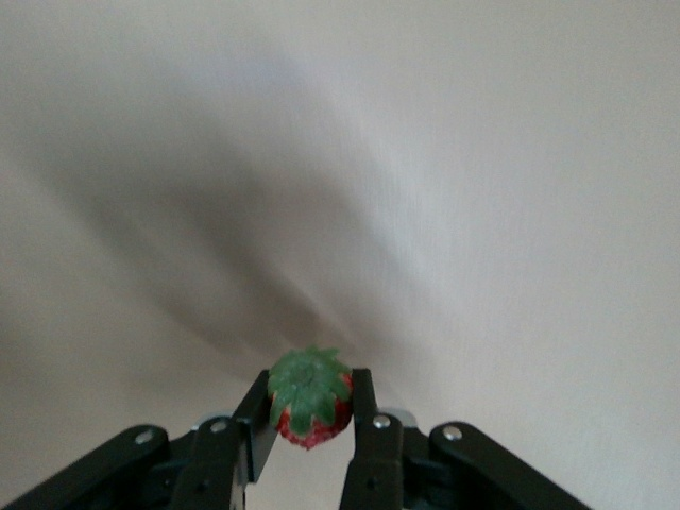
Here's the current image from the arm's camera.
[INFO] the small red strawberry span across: 1 inch
